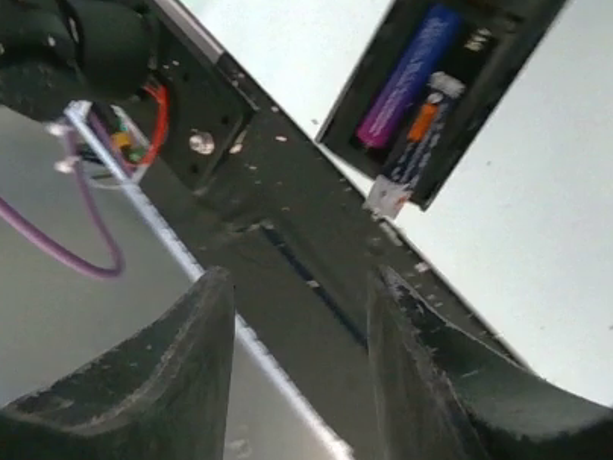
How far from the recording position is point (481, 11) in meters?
0.166

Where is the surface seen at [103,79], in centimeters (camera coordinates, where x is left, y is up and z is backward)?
(11.7, 8.7, -37.4)

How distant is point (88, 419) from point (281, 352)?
0.338 m

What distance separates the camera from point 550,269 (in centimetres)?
30.6

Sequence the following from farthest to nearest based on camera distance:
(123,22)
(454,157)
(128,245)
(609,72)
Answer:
(128,245)
(123,22)
(609,72)
(454,157)

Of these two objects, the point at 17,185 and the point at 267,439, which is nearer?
the point at 267,439

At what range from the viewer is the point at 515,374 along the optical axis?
0.087 meters

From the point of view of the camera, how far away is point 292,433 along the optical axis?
40.8 cm

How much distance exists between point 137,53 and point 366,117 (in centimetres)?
24.7

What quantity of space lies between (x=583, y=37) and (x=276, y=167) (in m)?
0.178

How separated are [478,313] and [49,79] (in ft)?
0.813

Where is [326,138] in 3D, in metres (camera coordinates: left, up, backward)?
(-0.006, 0.028, -0.197)

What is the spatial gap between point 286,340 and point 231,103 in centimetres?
14.5

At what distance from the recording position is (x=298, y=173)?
0.375 metres

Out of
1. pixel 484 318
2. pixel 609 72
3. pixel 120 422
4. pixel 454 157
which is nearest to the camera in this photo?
pixel 120 422

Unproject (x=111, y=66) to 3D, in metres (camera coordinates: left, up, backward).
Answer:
(0.114, 0.096, -0.376)

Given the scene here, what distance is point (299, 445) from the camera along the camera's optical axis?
40.6cm

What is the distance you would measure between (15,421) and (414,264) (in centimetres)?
31.2

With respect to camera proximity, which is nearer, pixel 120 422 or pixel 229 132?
pixel 120 422

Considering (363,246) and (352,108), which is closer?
(352,108)

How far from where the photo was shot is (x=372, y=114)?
0.611 ft

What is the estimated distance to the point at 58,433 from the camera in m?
0.042

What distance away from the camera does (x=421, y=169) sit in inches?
7.25
